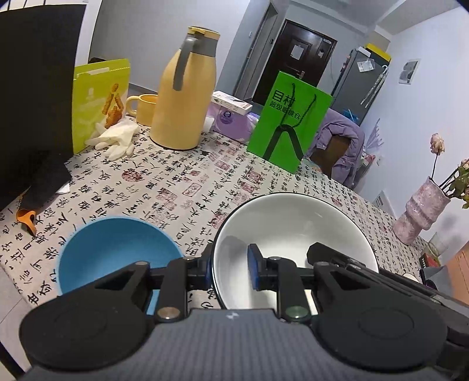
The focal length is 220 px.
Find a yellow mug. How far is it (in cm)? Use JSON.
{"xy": [144, 108], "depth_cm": 58.1}
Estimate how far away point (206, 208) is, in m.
0.429
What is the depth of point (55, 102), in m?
0.277
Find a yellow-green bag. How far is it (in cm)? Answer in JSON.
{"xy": [100, 99], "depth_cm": 41.2}
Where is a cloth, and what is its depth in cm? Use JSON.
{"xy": [176, 187], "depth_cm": 44.7}
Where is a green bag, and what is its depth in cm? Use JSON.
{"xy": [289, 122], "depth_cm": 61.3}
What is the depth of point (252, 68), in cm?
372.5
